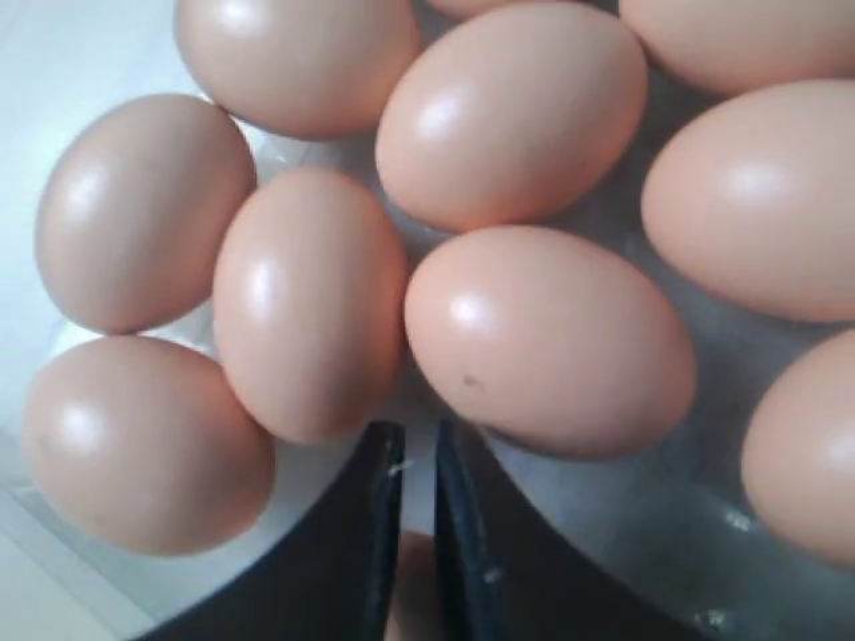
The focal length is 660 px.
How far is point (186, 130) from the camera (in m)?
0.138
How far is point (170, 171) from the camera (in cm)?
13.4
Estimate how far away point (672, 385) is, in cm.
11.0
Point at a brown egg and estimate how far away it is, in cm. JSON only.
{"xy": [517, 110], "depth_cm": 11.9}
